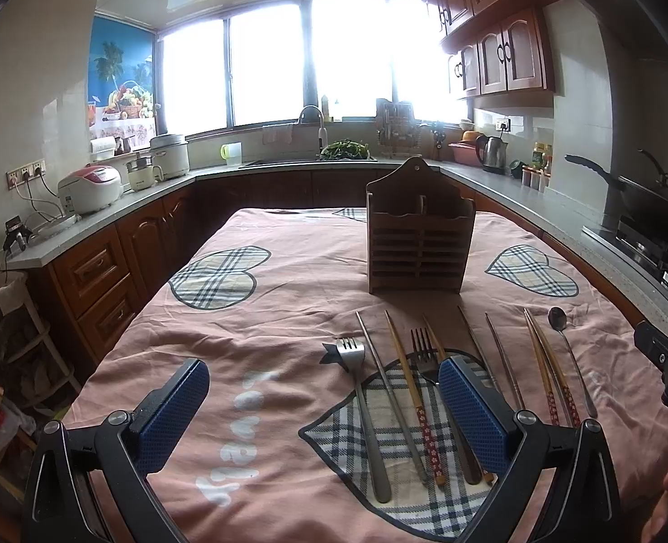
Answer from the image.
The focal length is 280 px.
In camera coordinates, the pink tablecloth near x=290, y=299 has a depth of 38.1 cm.
Taking depth into account, the steel fork near x=370, y=439 and the wooden slatted utensil holder near x=420, y=250 are 25.0 cm apart.
Compared with the steel fork near x=370, y=439, pixel x=359, y=291 is farther from the lens by 19.9 cm.
The camera depth at the wooden slatted utensil holder near x=420, y=250 is 36.5 cm.
The distance between the lens and pixel x=116, y=240 is 86.9 cm.
Measured from the camera, pixel x=196, y=66 is 173.2 cm away.
Between pixel x=431, y=202 and pixel x=376, y=336, the lens is nearest to pixel x=376, y=336.
Pixel x=288, y=253 lies at roughly 52.3 cm from the camera.
